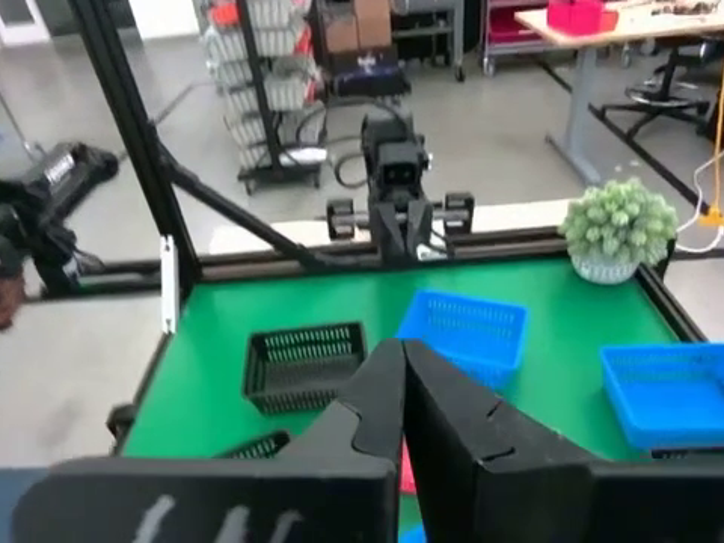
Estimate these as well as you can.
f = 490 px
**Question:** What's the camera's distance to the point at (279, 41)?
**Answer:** 8.2 feet.

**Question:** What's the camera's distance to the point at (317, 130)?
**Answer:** 10.4 feet.

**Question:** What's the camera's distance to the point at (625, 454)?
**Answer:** 1.7 feet.

